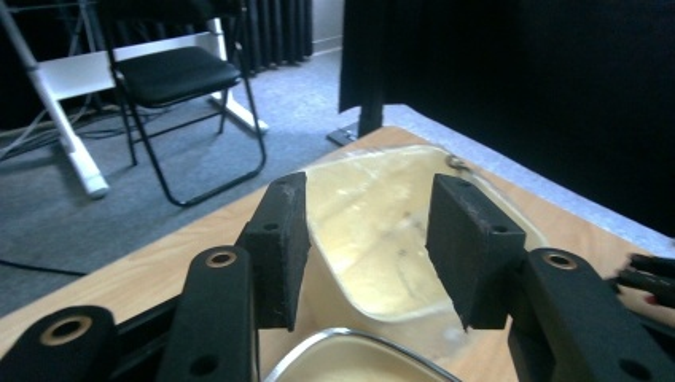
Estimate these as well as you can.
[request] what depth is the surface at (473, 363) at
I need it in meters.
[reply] ~0.320 meters
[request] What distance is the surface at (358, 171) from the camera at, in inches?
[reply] ~12.7 inches
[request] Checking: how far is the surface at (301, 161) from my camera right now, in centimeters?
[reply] ~152.6 centimeters
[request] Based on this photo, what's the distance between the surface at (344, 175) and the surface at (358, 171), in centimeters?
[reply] ~1.5 centimeters
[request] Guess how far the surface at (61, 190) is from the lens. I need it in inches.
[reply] ~51.8 inches
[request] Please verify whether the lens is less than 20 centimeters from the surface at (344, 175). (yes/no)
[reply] no
